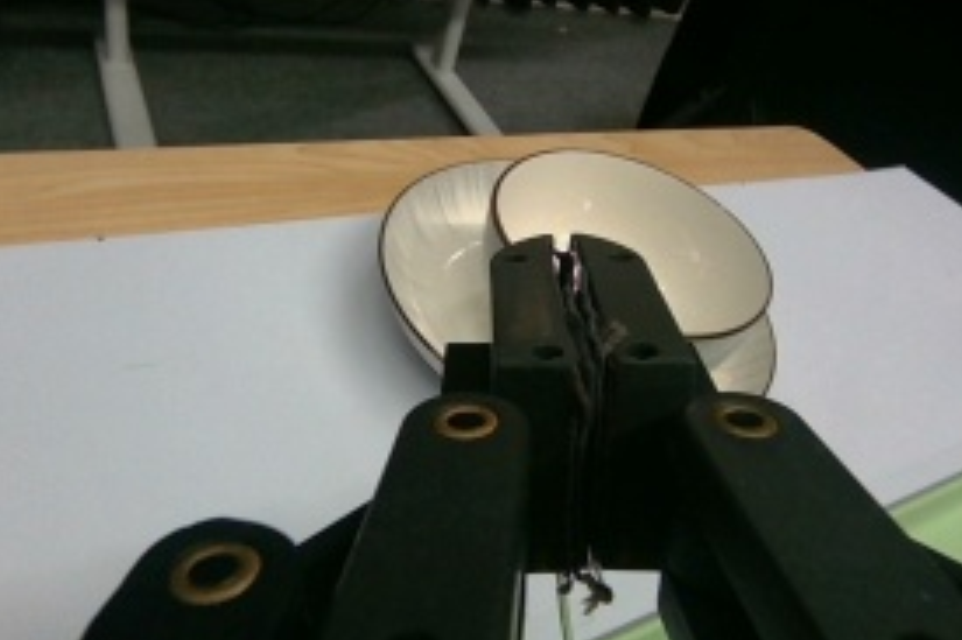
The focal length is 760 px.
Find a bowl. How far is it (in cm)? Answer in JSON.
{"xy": [568, 194], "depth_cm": 33.2}
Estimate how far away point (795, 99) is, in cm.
131.3
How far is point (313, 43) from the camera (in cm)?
192.2
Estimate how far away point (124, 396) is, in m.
0.265
